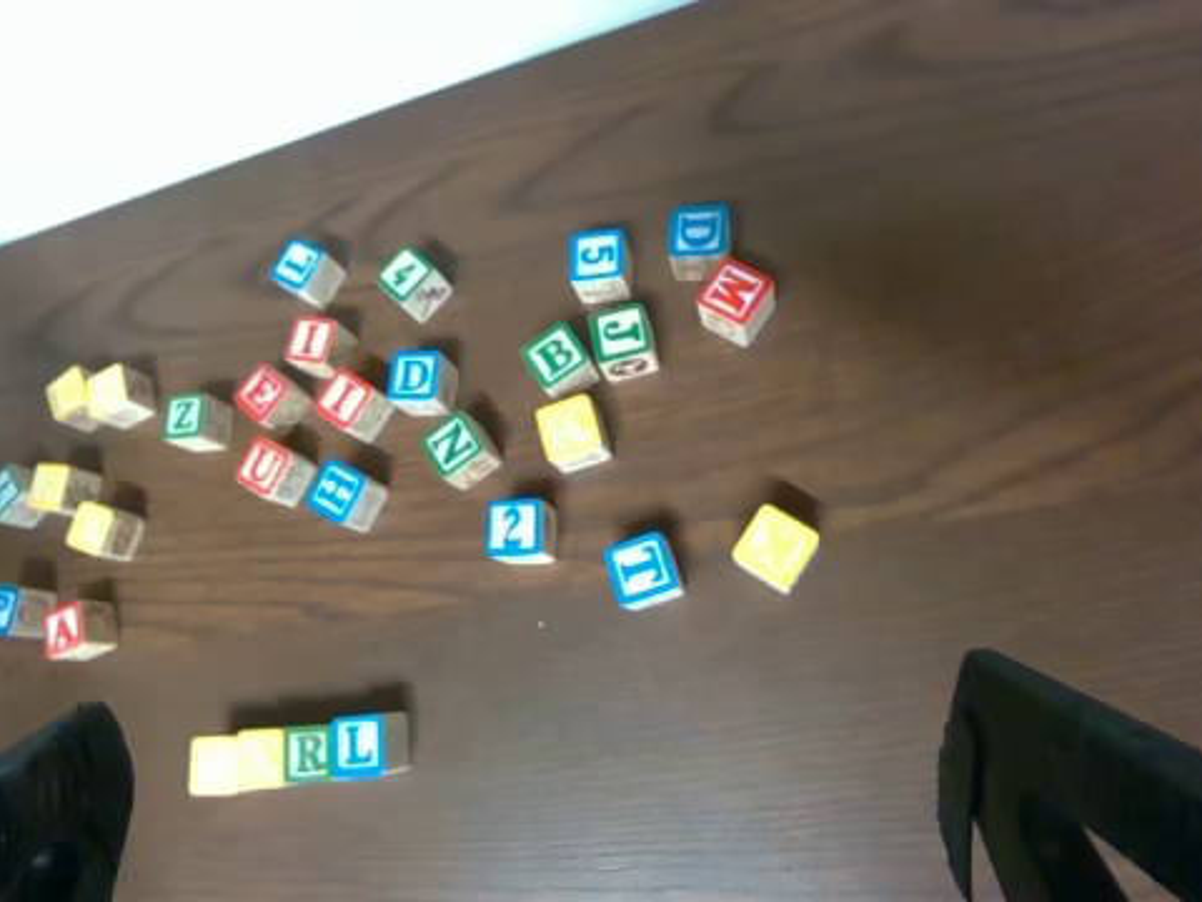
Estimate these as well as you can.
Width-wise, the yellow block @ x=777, y=547 comes in at 3.1 cm.
The direct distance between the yellow block @ x=777, y=547 and the cube @ x=737, y=291 works out to 13.4 cm.
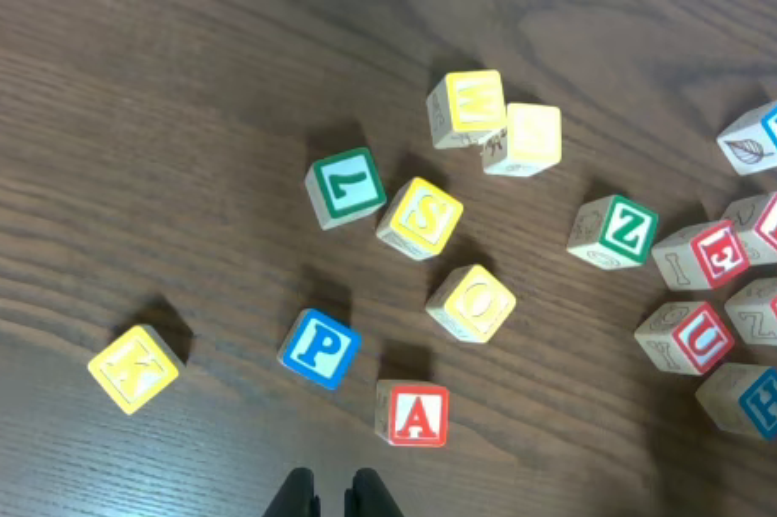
Width-wise, the wooden block @ x=138, y=365 comes in at 3.3 cm.
The direct distance between the cube @ x=771, y=136 and the yellow block @ x=428, y=211 works out to 21.1 cm.
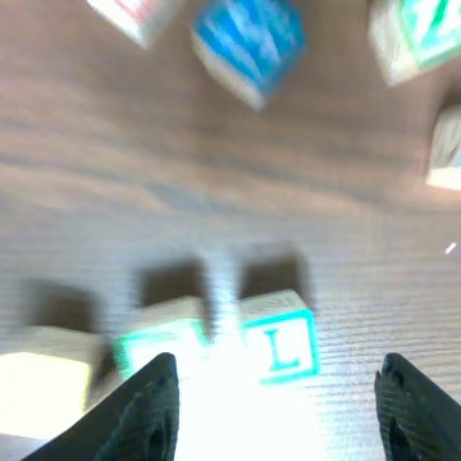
Width-wise, the blue-lettered cube @ x=278, y=328 comes in at 2.6 cm.
